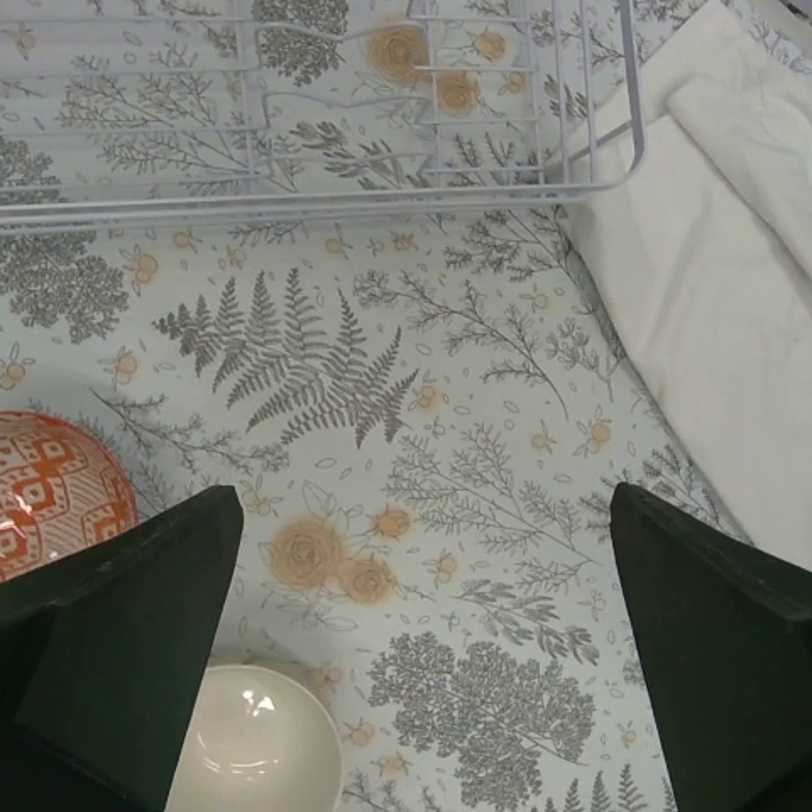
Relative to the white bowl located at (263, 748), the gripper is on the right.
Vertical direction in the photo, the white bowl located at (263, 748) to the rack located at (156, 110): up.
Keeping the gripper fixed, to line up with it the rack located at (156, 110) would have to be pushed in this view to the right.
